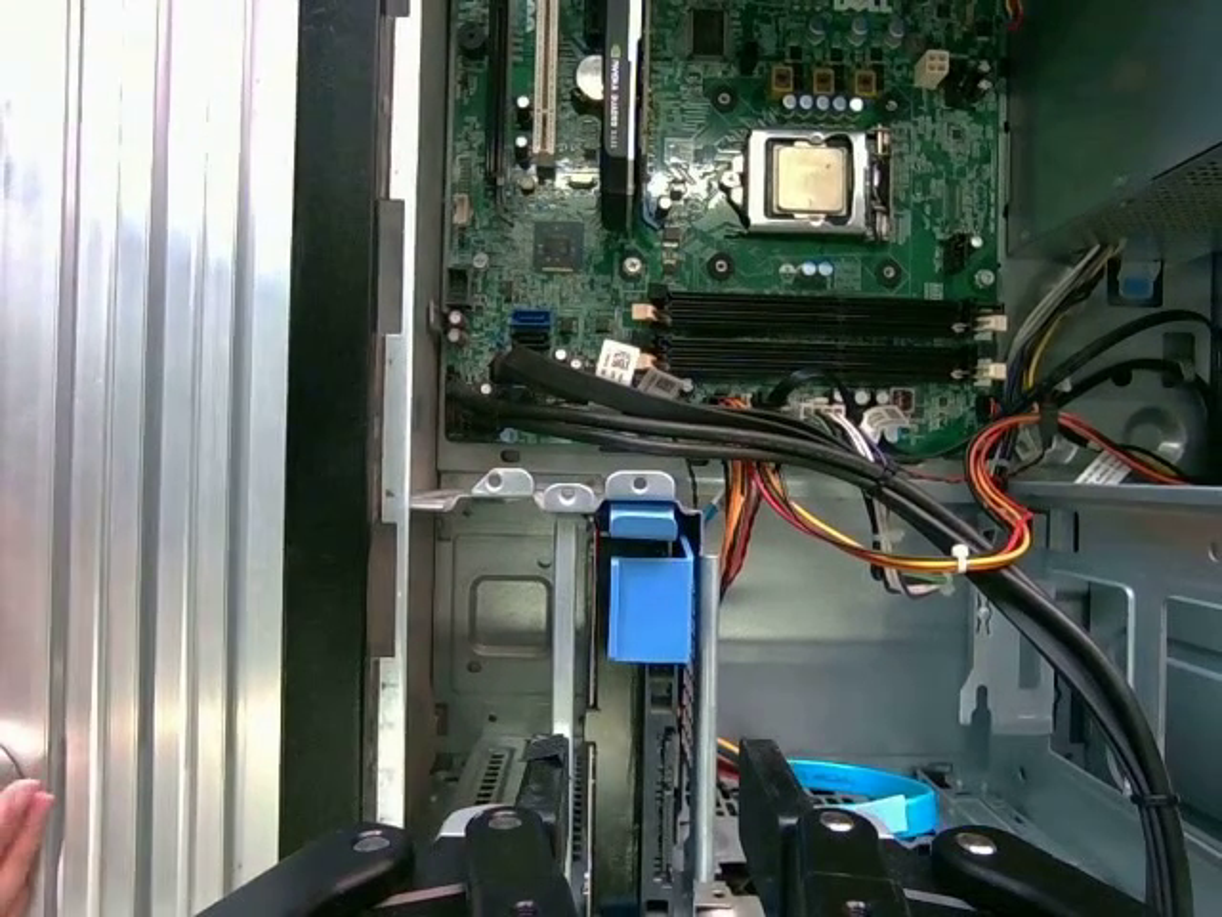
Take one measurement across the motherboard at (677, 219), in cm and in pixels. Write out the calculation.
True size: about 24.3 cm
Endpoints: (449, 215), (997, 226)
Size in the image = sqrt((997 - 449)^2 + (226 - 215)^2) = 548 px
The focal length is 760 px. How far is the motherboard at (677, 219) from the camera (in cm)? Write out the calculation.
Depth = focal length * true size / size in the image = 760 * 24.3 / 548 = 33.7 cm
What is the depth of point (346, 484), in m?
0.169
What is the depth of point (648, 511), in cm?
18.8
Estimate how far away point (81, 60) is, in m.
0.341
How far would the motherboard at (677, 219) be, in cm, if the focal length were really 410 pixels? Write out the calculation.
Depth = focal length * true size / size in the image = 410 * 24.3 / 548 = 18.2 cm
